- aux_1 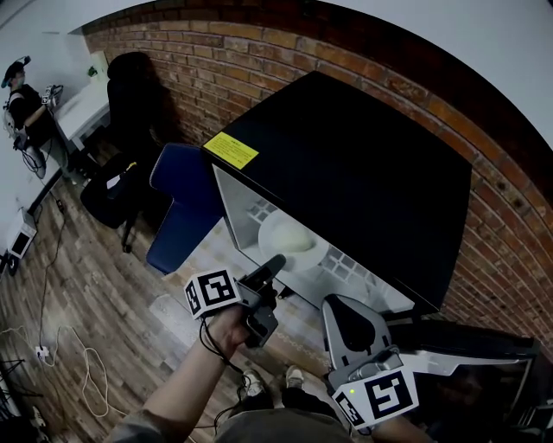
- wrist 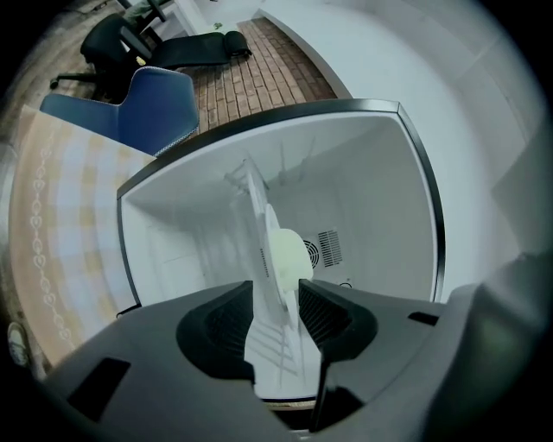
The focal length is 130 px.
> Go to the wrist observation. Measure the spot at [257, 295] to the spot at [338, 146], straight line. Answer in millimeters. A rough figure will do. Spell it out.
three hundred sixty-three millimetres
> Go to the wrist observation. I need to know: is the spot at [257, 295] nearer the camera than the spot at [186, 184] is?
nope
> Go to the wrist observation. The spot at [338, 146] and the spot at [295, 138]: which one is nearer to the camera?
the spot at [295, 138]
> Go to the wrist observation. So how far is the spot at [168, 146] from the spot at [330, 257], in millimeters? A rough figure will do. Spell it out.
six hundred twenty-five millimetres
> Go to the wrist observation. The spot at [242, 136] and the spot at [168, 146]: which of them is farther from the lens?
the spot at [168, 146]
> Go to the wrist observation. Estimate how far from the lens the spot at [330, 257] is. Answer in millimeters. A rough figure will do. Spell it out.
two hundred ninety-nine millimetres
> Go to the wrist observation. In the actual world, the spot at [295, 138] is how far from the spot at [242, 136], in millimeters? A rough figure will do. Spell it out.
fifty-six millimetres
